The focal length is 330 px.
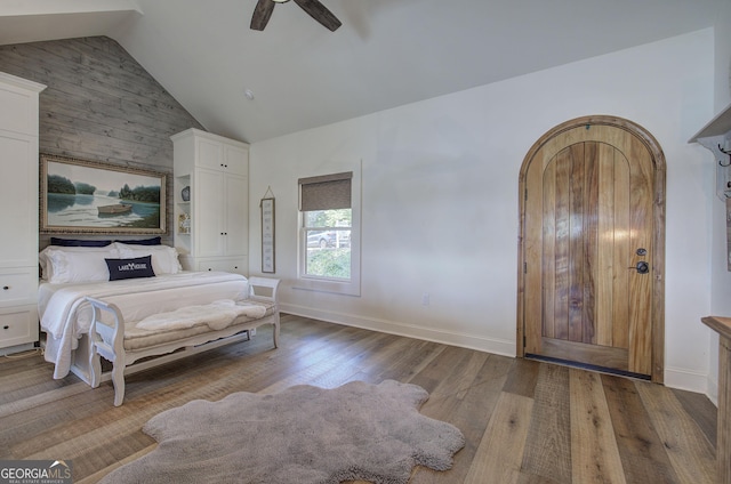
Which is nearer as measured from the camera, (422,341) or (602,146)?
(602,146)

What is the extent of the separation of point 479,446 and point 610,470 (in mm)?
610

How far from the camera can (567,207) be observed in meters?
2.89

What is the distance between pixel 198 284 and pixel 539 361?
343cm

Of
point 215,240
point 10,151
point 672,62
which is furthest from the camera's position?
point 215,240

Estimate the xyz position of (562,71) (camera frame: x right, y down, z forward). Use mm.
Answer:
(1758, -1524, 2904)

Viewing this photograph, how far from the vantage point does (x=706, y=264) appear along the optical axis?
2.42 metres

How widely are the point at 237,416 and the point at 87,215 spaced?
3536 millimetres

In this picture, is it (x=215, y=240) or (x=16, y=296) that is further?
(x=215, y=240)

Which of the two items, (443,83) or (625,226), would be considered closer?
(625,226)

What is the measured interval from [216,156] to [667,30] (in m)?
5.08

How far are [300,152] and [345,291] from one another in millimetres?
2073

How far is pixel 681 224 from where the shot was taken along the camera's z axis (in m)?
2.48

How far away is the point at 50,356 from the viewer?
280 centimetres

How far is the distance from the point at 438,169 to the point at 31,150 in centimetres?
409

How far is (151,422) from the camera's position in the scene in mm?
1944

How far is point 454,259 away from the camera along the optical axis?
11.3ft

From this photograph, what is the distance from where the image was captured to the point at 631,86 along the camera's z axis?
8.72 feet

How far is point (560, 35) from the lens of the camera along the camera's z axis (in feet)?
8.73

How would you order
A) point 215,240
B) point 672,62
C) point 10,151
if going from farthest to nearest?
point 215,240 → point 10,151 → point 672,62

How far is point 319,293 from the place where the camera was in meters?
4.50

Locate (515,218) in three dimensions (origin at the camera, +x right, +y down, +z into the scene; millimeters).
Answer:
(1431, -223, 3102)

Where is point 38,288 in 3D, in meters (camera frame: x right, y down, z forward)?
(-3.27, 0.46, 3.25)
